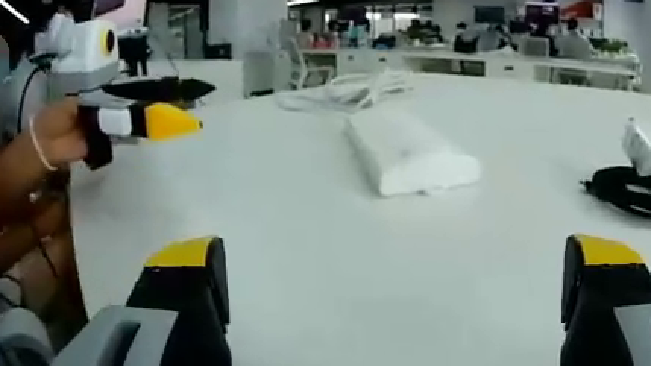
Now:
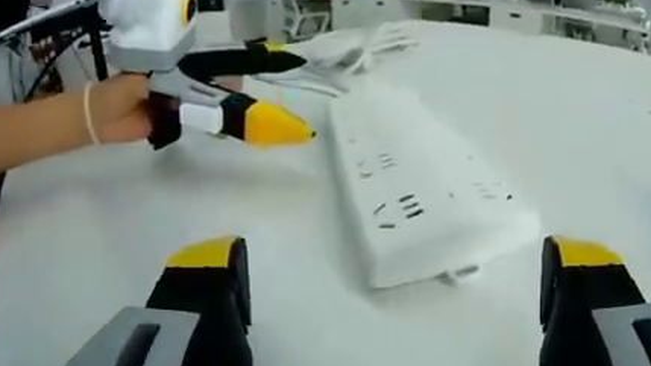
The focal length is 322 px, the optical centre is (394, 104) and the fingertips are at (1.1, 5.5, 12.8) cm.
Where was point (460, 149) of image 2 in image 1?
[451, 158]
